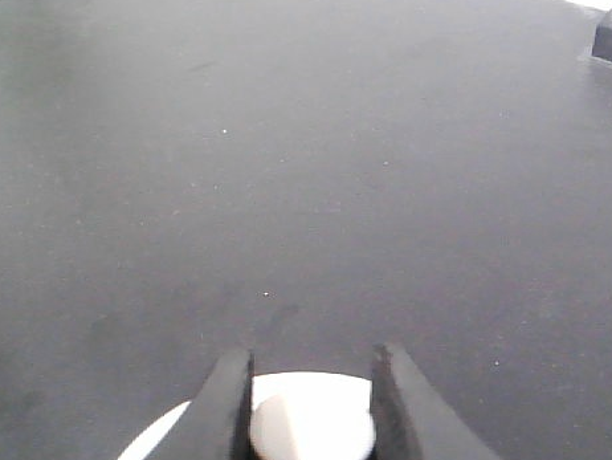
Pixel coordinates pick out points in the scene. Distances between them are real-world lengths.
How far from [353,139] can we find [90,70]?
0.241 meters

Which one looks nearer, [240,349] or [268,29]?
[240,349]

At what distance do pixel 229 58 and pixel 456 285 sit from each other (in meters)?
0.320

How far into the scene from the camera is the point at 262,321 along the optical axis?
0.920 ft

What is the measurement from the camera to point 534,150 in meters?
0.384

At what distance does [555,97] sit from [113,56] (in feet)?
1.140

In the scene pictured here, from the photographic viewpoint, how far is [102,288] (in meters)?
0.305

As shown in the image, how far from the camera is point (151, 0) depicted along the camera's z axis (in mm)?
666

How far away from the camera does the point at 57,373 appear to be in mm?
264

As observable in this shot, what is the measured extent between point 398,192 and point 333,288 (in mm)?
86

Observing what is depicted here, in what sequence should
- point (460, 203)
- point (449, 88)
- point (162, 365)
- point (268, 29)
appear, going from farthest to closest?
point (268, 29) → point (449, 88) → point (460, 203) → point (162, 365)

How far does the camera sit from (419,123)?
0.420 m

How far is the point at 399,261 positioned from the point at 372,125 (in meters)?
0.143

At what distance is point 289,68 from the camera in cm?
50.9

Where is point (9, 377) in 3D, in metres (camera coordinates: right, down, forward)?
(-0.118, 0.059, 0.264)

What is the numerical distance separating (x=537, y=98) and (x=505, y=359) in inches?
9.57

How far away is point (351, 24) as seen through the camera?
1.907 feet

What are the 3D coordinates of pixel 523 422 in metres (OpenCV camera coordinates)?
(0.076, 0.067, 0.231)

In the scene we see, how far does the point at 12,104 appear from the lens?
481 mm

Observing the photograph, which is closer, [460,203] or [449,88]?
[460,203]

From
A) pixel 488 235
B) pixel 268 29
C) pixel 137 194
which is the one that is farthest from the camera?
pixel 268 29

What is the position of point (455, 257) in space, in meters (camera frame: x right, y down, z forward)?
(0.070, 0.013, 0.307)

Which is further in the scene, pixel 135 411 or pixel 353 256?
pixel 353 256
